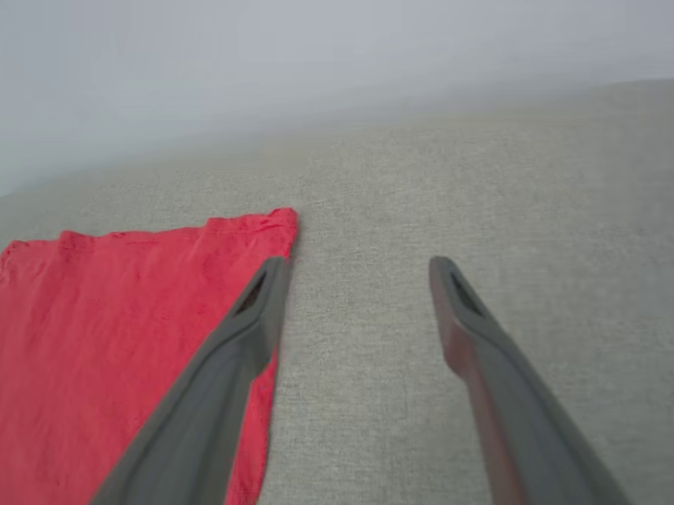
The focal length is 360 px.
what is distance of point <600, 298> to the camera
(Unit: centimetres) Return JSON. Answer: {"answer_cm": 21.0}
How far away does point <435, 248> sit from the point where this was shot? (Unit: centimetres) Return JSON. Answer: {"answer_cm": 25.3}
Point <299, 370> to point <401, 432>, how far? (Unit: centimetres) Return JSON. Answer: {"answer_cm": 7.3}
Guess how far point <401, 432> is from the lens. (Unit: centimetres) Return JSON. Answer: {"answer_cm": 20.2}
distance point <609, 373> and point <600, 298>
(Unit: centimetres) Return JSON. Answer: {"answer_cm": 4.5}
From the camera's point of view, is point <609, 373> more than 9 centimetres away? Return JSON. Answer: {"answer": true}
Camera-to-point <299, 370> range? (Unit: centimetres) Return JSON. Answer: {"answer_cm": 23.4}
